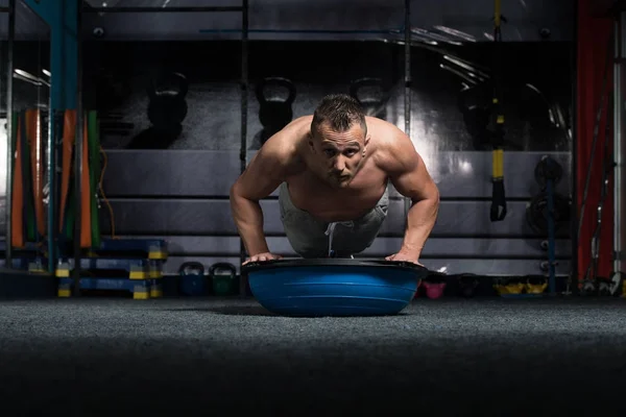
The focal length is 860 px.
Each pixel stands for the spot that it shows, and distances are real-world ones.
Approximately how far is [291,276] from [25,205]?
142 inches

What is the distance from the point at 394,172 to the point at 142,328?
1450 mm

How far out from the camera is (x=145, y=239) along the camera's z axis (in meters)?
7.39

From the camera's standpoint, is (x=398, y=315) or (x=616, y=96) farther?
(x=616, y=96)

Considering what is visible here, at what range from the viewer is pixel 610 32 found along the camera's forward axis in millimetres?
7539

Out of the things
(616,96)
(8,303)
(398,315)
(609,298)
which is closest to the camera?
(398,315)

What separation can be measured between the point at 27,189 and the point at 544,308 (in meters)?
3.87

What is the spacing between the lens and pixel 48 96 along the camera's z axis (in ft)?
23.2

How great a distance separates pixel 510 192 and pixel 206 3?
10.5 feet

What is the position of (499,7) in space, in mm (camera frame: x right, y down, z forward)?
(1581, -1705, 7316)

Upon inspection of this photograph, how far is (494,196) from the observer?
7219 mm

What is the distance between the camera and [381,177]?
401 cm

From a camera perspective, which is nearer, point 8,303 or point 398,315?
point 398,315

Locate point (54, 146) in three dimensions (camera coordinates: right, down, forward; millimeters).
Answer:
(-2079, -500, 6938)

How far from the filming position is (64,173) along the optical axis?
271 inches

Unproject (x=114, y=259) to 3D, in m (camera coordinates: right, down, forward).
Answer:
(-1.64, 0.42, 7.12)

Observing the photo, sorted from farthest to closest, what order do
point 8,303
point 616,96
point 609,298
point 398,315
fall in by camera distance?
point 616,96, point 609,298, point 8,303, point 398,315

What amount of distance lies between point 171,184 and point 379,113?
195 centimetres

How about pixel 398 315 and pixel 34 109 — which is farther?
pixel 34 109

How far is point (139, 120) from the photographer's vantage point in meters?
7.67

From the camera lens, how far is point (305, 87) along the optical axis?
7660 mm

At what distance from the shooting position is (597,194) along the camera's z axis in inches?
300

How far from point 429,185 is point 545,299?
2.68 metres
